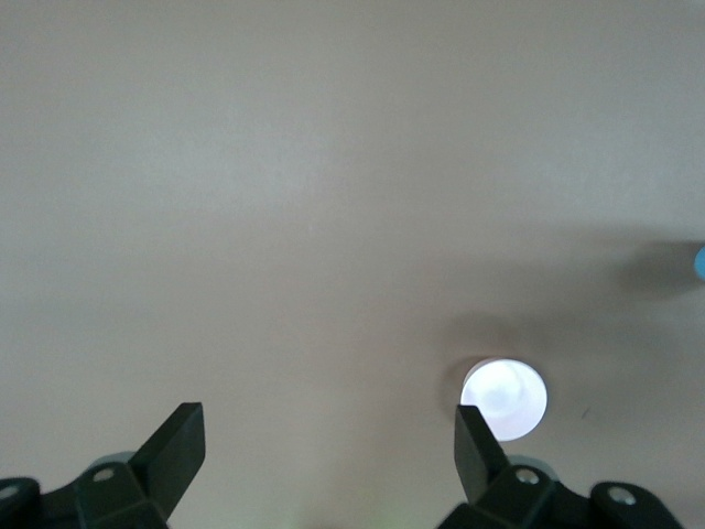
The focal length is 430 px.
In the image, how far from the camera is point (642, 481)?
626mm

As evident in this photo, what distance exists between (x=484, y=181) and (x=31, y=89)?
25.92 inches

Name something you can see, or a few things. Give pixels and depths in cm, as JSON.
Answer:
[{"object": "pink bowl", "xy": [503, 400], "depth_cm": 60.8}]

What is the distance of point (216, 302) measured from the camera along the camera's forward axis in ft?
2.079

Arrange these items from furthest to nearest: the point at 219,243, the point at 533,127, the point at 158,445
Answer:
the point at 219,243, the point at 533,127, the point at 158,445

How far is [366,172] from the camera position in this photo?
59.7cm

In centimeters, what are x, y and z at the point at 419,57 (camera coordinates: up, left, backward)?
(28.5, -8.5, -57.3)

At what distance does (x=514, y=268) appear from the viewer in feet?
1.973

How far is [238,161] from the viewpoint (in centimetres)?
60.6

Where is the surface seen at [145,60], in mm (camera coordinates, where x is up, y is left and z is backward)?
(294, 295, -595)

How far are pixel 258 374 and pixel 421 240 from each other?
0.314 metres

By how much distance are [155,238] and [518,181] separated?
526 mm

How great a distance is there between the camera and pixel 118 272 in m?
0.637

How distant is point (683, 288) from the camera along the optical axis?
1.935ft

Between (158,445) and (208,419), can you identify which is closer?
(158,445)

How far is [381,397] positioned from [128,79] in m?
0.585

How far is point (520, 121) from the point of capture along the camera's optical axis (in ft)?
1.889

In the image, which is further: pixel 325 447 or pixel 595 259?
pixel 325 447
